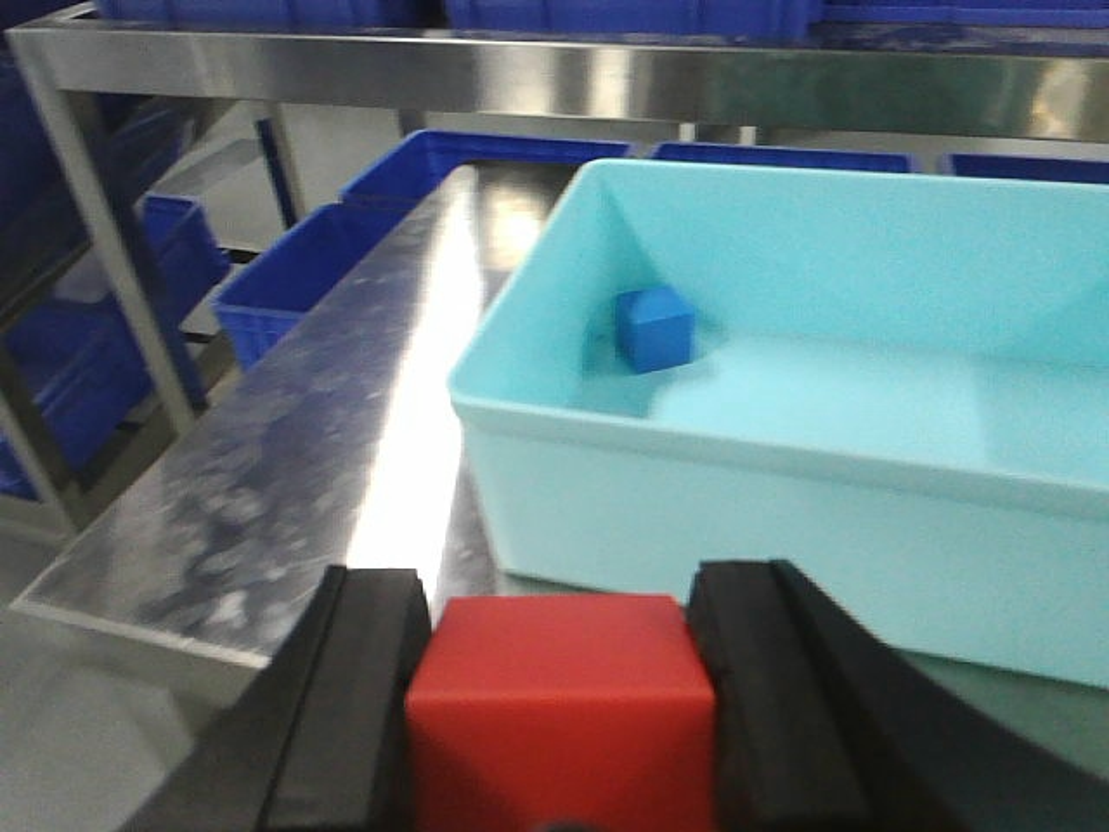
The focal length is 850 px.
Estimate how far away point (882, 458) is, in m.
0.267
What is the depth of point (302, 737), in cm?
8.0
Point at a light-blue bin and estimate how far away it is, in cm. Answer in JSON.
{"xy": [884, 420], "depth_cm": 44.0}
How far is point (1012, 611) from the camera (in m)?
0.298
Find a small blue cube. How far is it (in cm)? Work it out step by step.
Position in the image: (652, 316)
Opposite edges: (655, 286), (655, 370)
Span in pixels = 370 - 286 = 84 px
Actual span: about 4.8 cm
Distance = focal length * actual span / span in pixels = 850 * 4.8 / 84 = 48.6 cm
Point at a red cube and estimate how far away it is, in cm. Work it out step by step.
Position in the image: (557, 706)
Opposite edges: (408, 713), (713, 713)
Span in pixels = 713 - 408 = 305 px
Actual span: about 3.3 cm
Distance = focal length * actual span / span in pixels = 850 * 3.3 / 305 = 9.2 cm
